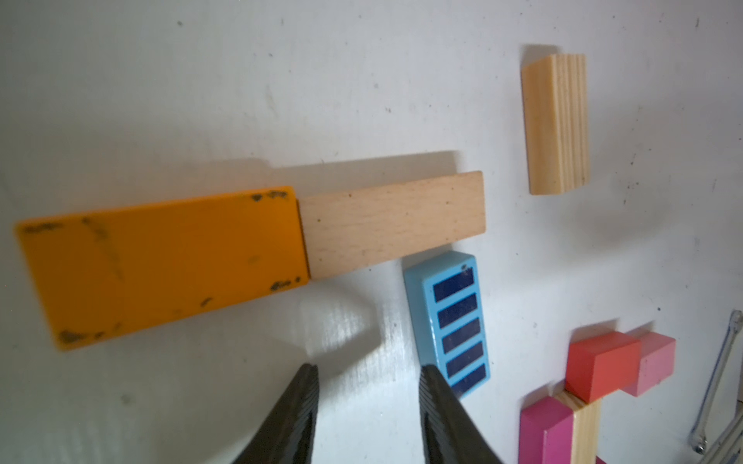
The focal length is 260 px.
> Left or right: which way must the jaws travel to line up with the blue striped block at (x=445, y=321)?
Right
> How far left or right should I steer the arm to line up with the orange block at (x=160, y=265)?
Left by 2.1 inches
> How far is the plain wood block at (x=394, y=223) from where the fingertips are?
2.1 inches
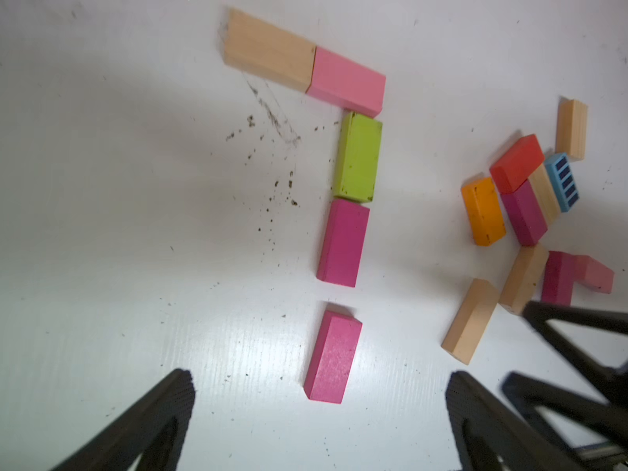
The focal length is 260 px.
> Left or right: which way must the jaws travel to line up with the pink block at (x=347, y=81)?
Right
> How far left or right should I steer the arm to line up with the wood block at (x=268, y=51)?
Left by 1.4 inches
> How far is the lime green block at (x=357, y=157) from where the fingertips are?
6.0 inches
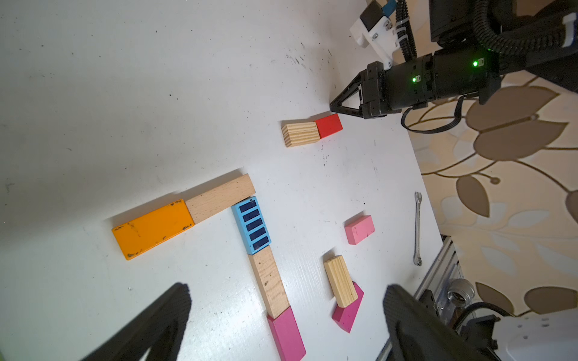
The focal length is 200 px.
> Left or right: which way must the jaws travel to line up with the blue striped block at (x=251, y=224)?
Left
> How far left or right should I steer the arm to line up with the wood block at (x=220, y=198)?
Left by 2.9 inches
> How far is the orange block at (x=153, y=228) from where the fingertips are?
5.8 inches
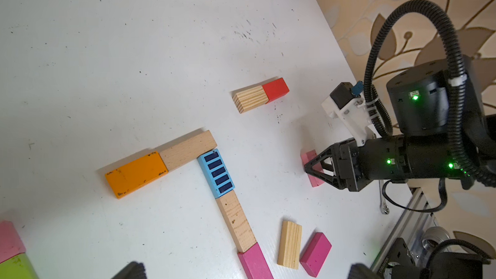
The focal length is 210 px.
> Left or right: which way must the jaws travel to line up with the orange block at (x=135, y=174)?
Left
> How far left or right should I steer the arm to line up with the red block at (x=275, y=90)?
Right by 1.9 inches
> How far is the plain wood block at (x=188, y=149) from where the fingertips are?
7.9 inches
